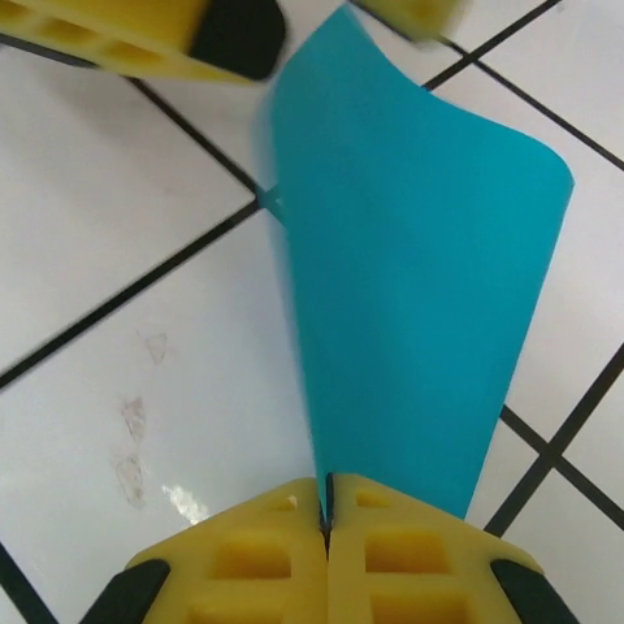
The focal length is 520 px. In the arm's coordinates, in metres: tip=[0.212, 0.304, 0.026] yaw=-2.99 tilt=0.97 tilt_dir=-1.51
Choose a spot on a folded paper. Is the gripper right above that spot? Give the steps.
Folded paper: pixel (408, 259)
Going straight down, the gripper lands at: (316, 521)
Error right in the picture ≈ 0.025 m
Error up in the picture ≈ 0.066 m
Picture right, in the arm's axes = (cos(yaw), sin(yaw)) = (cos(-2.99), sin(-2.99)) = (-0.989, -0.151)
Picture up, in the arm's axes = (-sin(yaw), cos(yaw)) = (0.151, -0.989)
Move = error right × picture right + error up × picture up = 0.025 × (-0.989, -0.151) + 0.066 × (0.151, -0.989) = (-0.015, -0.069) m
Goal = tip + move = (0.212, 0.304) + (-0.015, -0.069) = (0.197, 0.235) m
Distance to move = √((-0.015)² + (-0.069)²) = 0.071 m
Lined up (within 0.02 m)? 0.071 ≥ 0.02, so no
